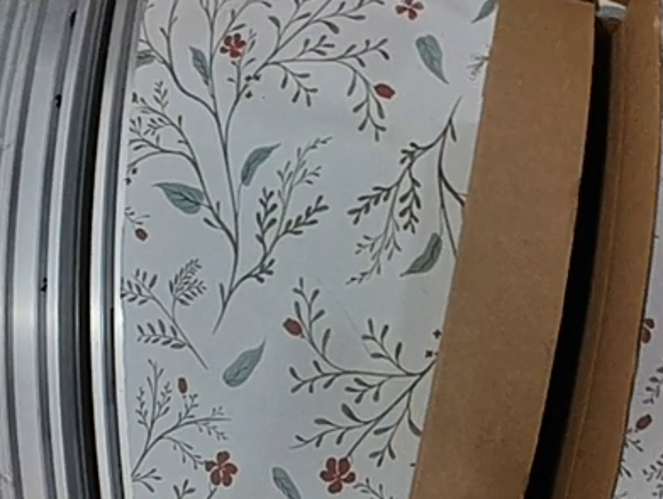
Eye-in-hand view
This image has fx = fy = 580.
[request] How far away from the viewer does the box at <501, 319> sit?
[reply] About 0.146 meters.
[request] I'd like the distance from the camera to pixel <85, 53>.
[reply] About 0.352 meters.
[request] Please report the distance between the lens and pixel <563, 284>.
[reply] About 0.142 meters.
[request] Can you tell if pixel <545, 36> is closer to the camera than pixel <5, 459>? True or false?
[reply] True.
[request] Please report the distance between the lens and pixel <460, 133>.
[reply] About 0.290 meters.
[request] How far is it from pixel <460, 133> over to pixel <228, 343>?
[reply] About 0.163 meters.
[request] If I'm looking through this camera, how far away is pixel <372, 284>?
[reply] About 0.287 meters.
